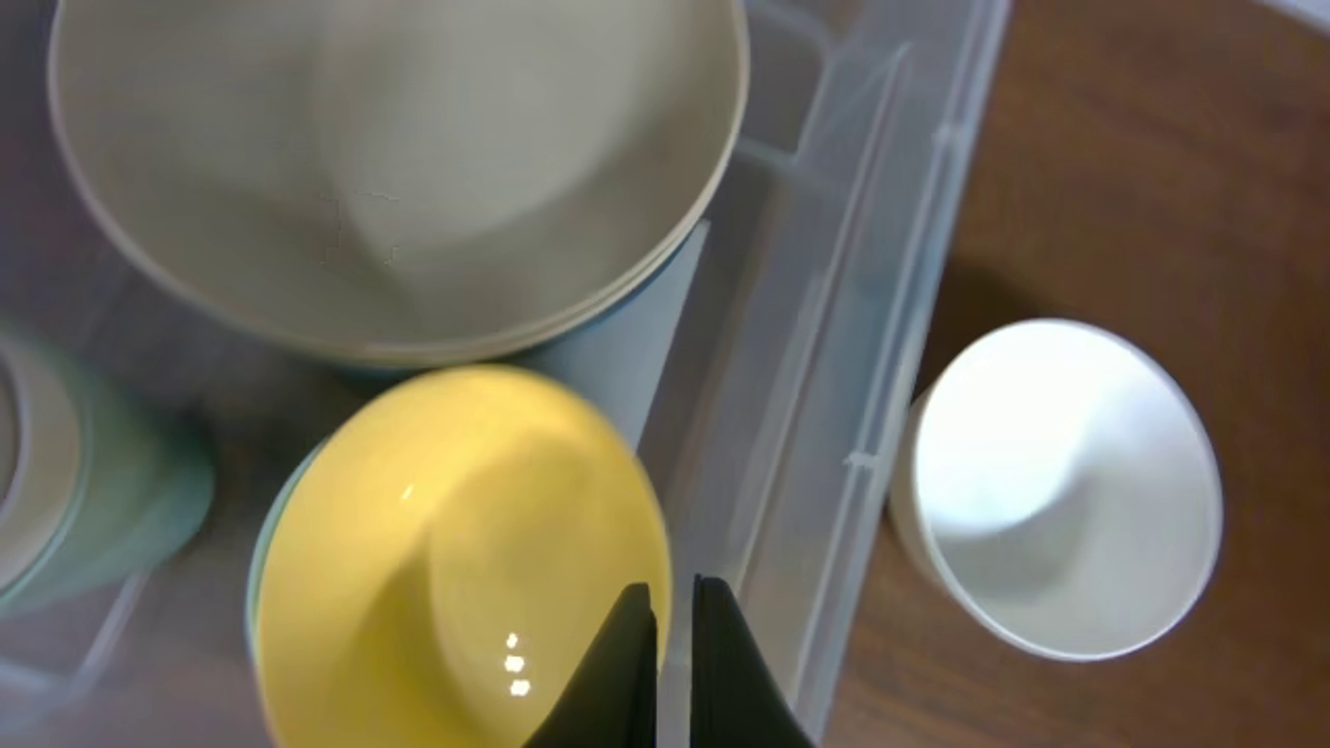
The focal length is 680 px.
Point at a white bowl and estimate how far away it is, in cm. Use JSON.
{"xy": [404, 175], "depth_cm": 24.6}
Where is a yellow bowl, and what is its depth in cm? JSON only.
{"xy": [468, 537], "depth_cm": 22.7}
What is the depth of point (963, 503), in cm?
28.0
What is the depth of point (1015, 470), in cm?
28.6
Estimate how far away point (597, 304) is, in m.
0.193
